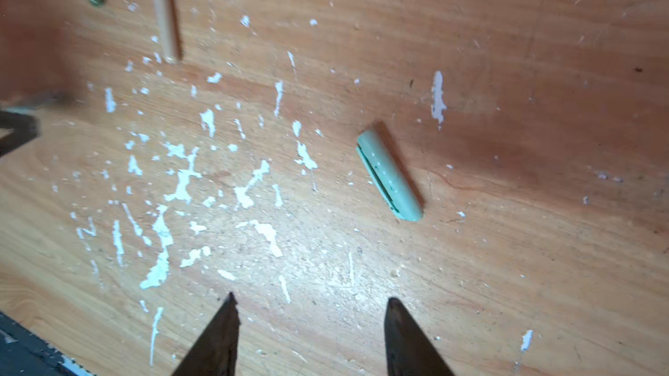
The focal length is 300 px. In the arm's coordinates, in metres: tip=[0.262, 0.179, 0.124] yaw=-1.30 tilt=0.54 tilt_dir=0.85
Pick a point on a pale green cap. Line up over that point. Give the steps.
Pale green cap: pixel (388, 173)
Going straight down, the gripper lands at: (359, 222)
Offset right in the image ≈ 0.019 m
Offset up in the image ≈ 0.032 m
Image right, in the arm's axes = (cos(yaw), sin(yaw)) = (cos(-1.30), sin(-1.30)) = (0.267, -0.964)
Image up, in the arm's axes = (-sin(yaw), cos(yaw)) = (0.964, 0.267)
Move = offset right * image right + offset up * image up = 0.019 * (0.267, -0.964) + 0.032 * (0.964, 0.267) = (0.036, -0.010) m
New position = tip + move = (0.262, 0.179) + (0.036, -0.010) = (0.298, 0.169) m
Length of the move = sqrt(0.036^2 + (-0.010)^2) = 0.037 m
Lined up before the move (within 0.02 m)? 0.037 >= 0.02, so no
